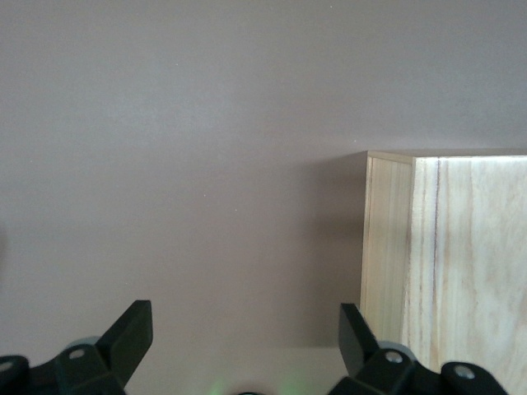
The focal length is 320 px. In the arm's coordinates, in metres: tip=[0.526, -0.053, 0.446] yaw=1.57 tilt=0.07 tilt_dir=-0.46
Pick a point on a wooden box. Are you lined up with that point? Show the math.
Wooden box: pixel (443, 294)
Going straight down, the gripper lands at: (268, 197)
Gap right in the image ≈ 0.234 m
Gap up in the image ≈ -0.102 m
Image right, in the arm's axes = (cos(yaw), sin(yaw)) = (cos(1.57), sin(1.57)) = (0.001, 1.000)
Image up, in the arm's axes = (-sin(yaw), cos(yaw)) = (-1.000, 0.001)
Move = gap right × image right + gap up × image up = 0.234 × (0.001, 1.000) + (-0.102) × (-1.000, 0.001) = (0.102, 0.234) m
Goal = tip + move = (0.526, -0.053) + (0.102, 0.234) = (0.628, 0.181) m
Distance to move = √(0.102² + 0.234²) = 0.255 m
Lined up (within 0.02 m)? 0.255 ≥ 0.02, so no
